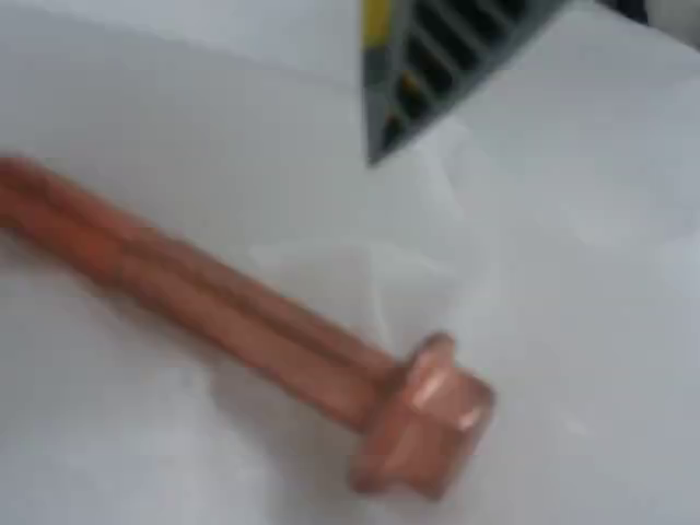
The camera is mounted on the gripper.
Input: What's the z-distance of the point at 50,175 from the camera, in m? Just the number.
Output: 0.160
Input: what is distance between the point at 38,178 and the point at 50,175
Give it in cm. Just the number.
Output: 0.4
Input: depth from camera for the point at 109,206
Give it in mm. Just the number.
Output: 163
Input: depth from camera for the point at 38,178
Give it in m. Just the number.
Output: 0.160
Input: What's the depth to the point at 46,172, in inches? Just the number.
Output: 6.3
